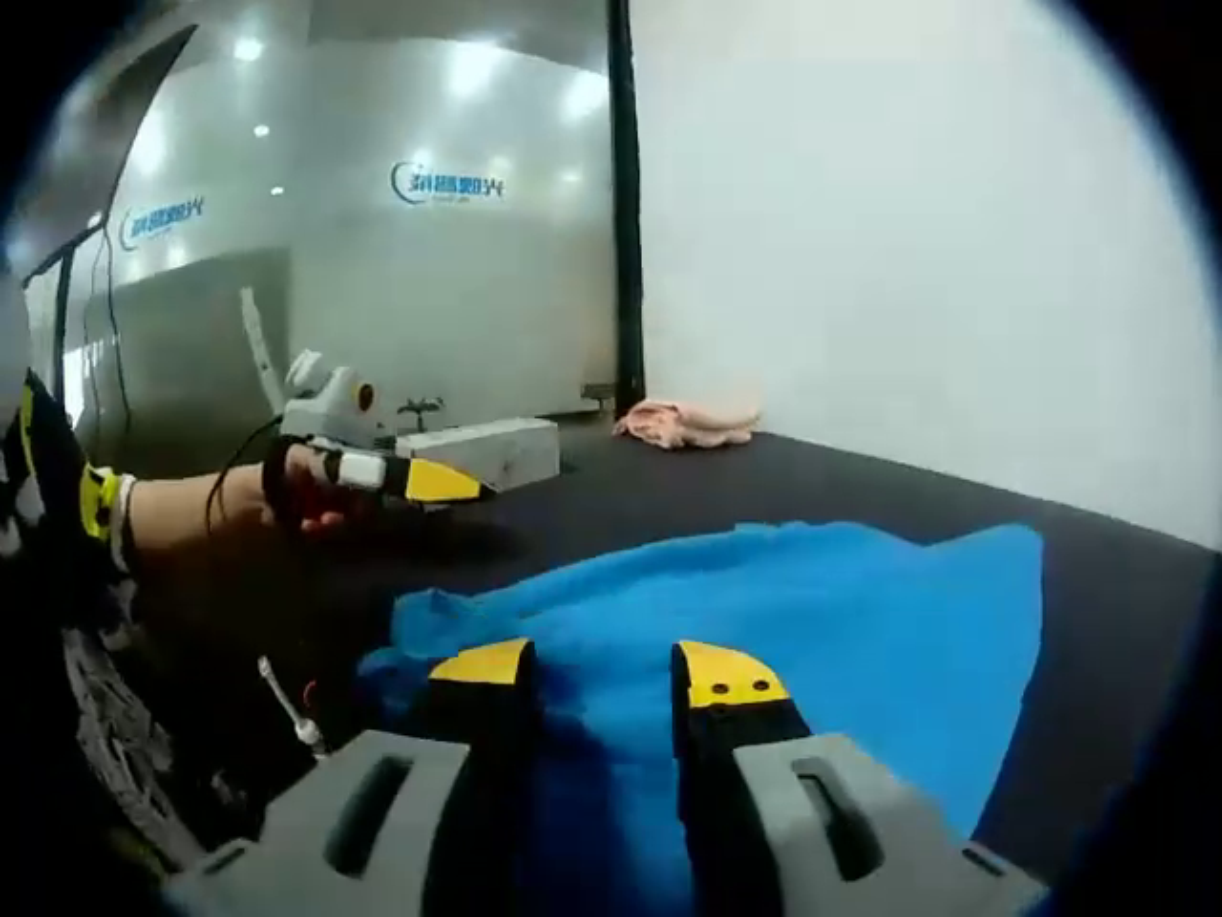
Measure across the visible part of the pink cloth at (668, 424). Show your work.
Physical size ≈ 22.6 cm
Opposite edges: (618, 420), (751, 432)
Size in the image = √((751 − 618)² + (432 − 420)²) = 134 px
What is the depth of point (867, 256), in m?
0.47
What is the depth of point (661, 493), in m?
0.42
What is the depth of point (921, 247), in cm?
38.7
